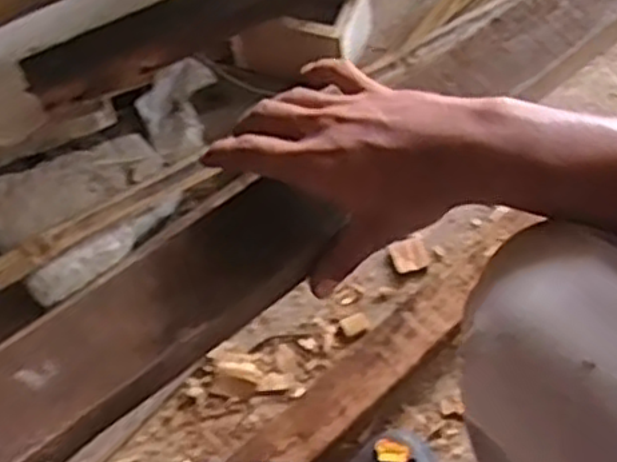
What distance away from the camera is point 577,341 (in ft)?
1.184

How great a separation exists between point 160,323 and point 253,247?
6.2cm

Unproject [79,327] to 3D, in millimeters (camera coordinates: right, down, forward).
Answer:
(-118, 49, 464)

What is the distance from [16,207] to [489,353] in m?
0.744

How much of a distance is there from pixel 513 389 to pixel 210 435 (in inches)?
22.38

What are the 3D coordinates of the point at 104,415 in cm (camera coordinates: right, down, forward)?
(-10.1, 9.2, 45.3)

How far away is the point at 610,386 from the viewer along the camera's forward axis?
1.157 ft

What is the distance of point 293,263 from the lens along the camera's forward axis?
18.81 inches

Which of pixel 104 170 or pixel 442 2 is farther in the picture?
pixel 442 2

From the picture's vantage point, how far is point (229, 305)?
0.470m

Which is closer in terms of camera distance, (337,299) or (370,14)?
(337,299)

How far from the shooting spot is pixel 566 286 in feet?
1.213

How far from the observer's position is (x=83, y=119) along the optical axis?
1034mm

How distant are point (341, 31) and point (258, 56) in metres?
0.125

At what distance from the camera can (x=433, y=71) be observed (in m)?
0.516

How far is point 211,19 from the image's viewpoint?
0.984 metres

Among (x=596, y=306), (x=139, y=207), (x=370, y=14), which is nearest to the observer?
(x=596, y=306)

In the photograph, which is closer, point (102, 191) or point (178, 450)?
point (178, 450)

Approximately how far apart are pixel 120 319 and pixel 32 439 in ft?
0.223

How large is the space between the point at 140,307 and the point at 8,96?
2.273 feet

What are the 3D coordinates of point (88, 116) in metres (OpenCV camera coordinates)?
(-0.261, -0.140, 1.029)

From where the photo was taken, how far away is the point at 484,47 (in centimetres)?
52.3

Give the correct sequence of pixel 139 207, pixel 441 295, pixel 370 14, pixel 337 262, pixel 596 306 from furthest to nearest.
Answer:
1. pixel 370 14
2. pixel 139 207
3. pixel 441 295
4. pixel 337 262
5. pixel 596 306
